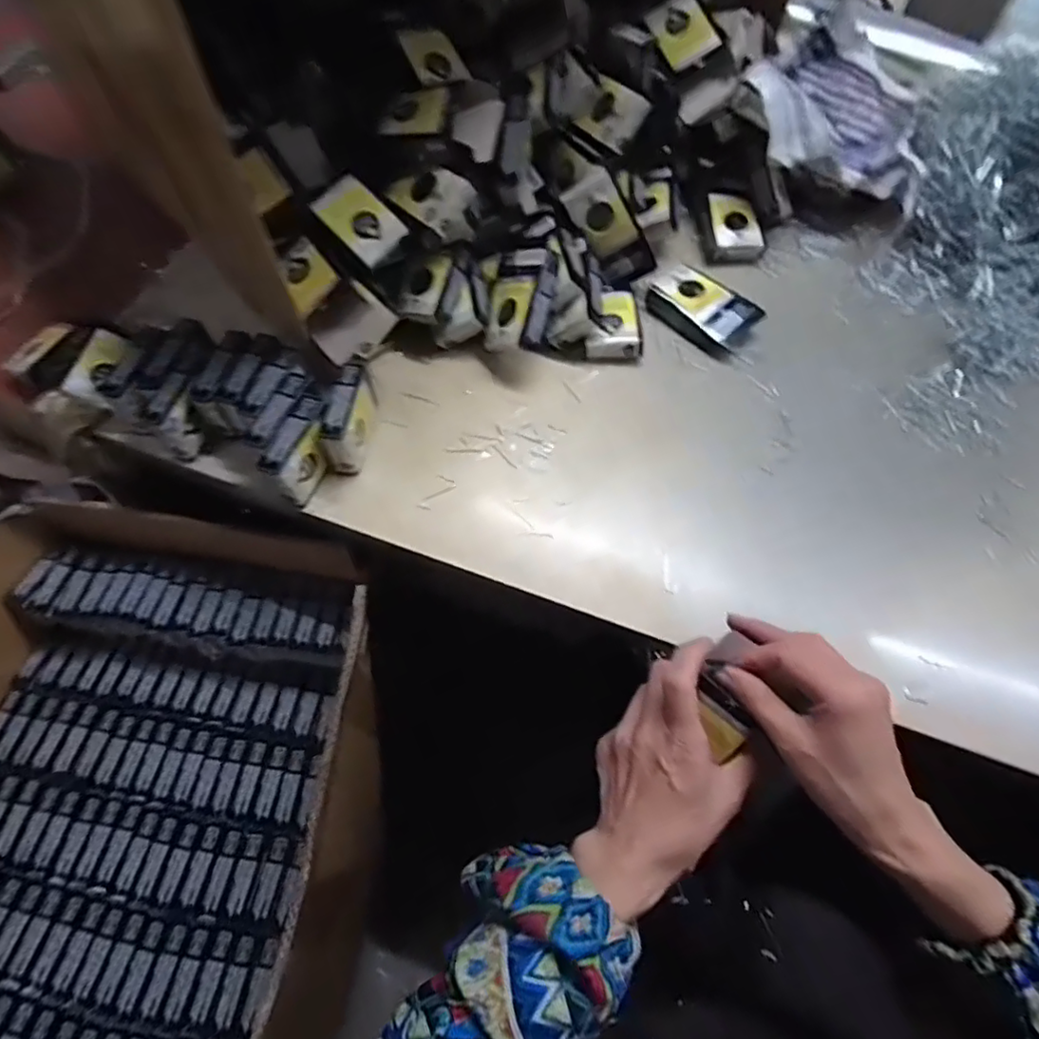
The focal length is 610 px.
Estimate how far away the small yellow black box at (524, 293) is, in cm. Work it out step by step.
Opposite edges: (521, 247), (510, 349)
Real size ≈ 9.0 cm
Size in the image = √((521 − 510)² + (349 − 247)²) = 103 px
Depth = focal length × real size ÷ size in the image = 610 × 9.0 ÷ 103 = 53.3 cm
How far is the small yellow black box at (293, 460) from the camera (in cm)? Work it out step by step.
Opposite edges: (318, 421), (275, 486)
Real size ≈ 6.2 cm
Size in the image = √((318 − 275)² + (486 − 421)²) = 78 px
Depth = focal length × real size ÷ size in the image = 610 × 6.2 ÷ 78 = 48.5 cm
